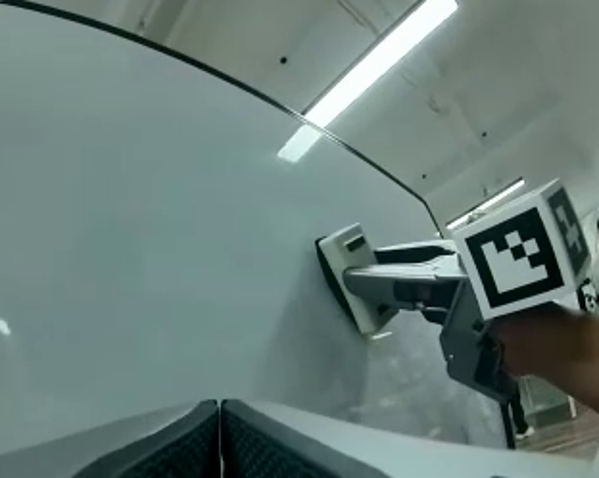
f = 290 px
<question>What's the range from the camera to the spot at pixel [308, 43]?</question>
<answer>In this image, the depth of the spot at pixel [308, 43] is roughly 2322 mm.</answer>
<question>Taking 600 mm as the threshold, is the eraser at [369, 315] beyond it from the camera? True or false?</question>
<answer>false</answer>
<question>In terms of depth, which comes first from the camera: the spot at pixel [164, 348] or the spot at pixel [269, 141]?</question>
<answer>The nearer to the camera, of the spot at pixel [164, 348] and the spot at pixel [269, 141], is the spot at pixel [164, 348].</answer>
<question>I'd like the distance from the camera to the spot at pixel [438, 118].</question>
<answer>The spot at pixel [438, 118] has a depth from the camera of 3521 mm.</answer>
